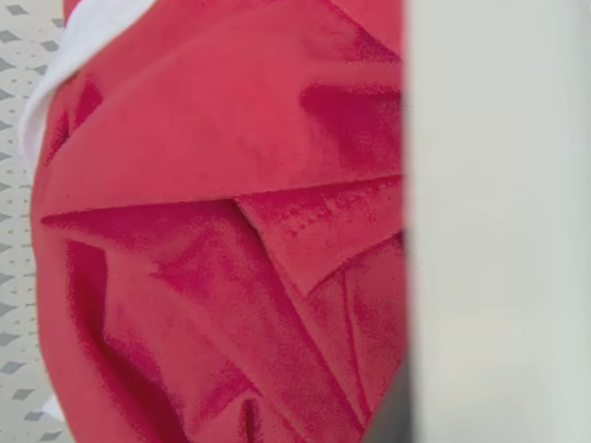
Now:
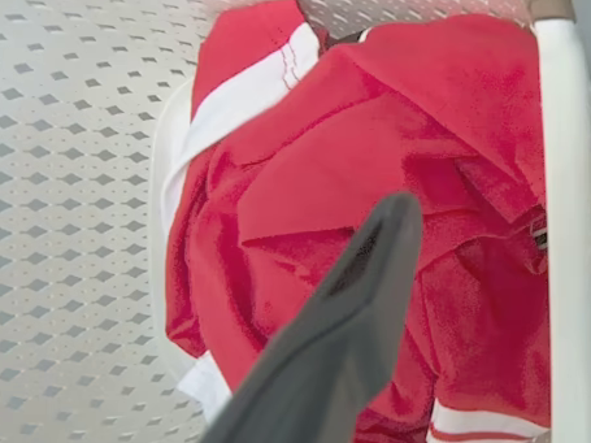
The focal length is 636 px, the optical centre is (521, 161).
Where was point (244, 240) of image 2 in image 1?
moved
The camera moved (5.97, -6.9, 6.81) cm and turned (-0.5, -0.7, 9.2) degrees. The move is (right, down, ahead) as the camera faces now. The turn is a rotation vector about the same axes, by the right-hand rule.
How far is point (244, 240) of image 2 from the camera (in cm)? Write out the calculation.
Match in image 1: it moved, so can't triangulate
Depth by eye: about 20.9 cm
